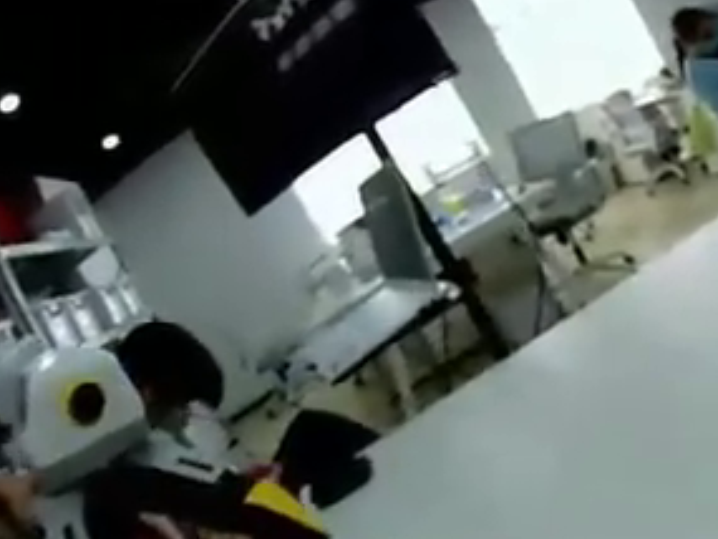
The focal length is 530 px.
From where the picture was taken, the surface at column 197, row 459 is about 0.30 m away.
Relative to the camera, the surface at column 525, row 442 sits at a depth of 0.54 m.
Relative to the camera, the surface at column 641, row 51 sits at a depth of 4.61 m.
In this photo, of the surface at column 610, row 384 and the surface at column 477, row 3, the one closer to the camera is the surface at column 610, row 384.
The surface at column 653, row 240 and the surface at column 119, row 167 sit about 4.49 m from each other.
